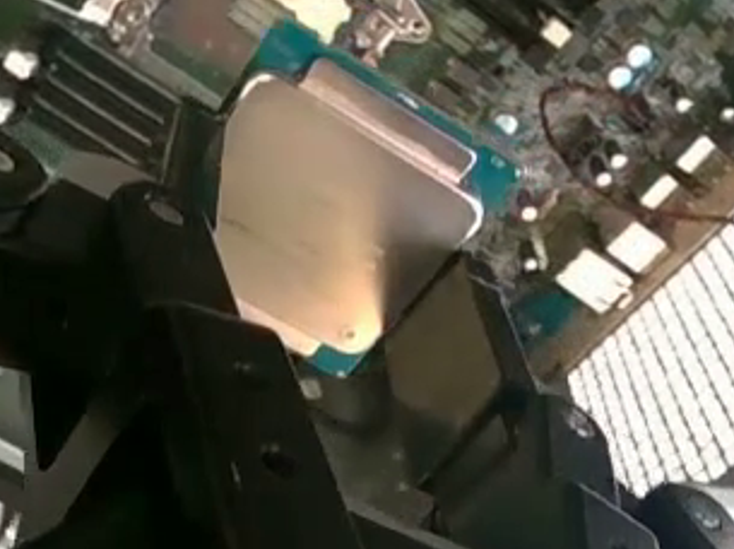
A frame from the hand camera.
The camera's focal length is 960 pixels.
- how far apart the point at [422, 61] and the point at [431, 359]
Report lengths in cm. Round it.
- 21 cm
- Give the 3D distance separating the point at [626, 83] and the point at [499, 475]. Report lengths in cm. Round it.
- 24 cm
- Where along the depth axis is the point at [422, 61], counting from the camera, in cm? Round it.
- 33 cm
